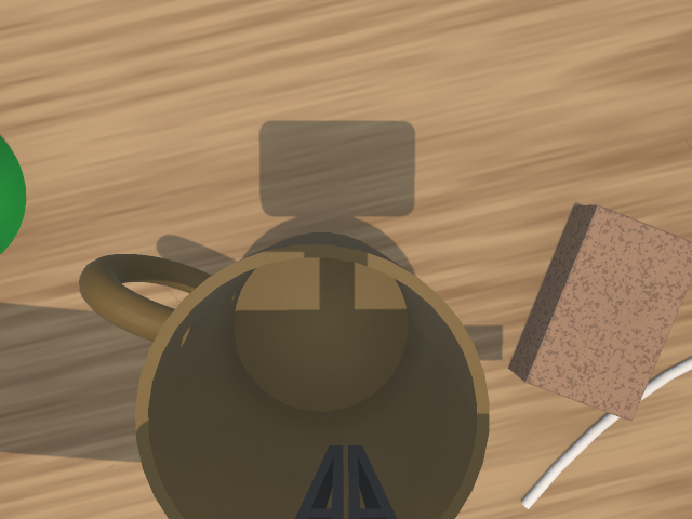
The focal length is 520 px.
**What is the direct line distance between the box @ x=604, y=310 and the point at x=670, y=494? I need it in metres.**
approximately 0.106 meters

**how far away is the mug @ x=297, y=380 from the point at x=58, y=128
I need it in metres.**
approximately 0.150 meters

**Tell which is farther away: the point at x=422, y=451 or the box @ x=604, y=310.**
the box @ x=604, y=310

**Distance of the point at x=575, y=309 relative to the point at x=355, y=53? I need it in metres.**
approximately 0.143 meters

**How far away from the viewer does the mug @ x=297, y=380 sit? I need it in metres.**
approximately 0.233 meters

**Measure the straight-line distance from the point at x=674, y=257 to the point at x=422, y=451. I need it in metres.**
approximately 0.138 meters

**What's the depth of the point at x=575, y=309 in this frame? I need it in metres.**
approximately 0.215 meters

**Is the point at x=58, y=128 in excess of 0.4 meters from the lens?**
no

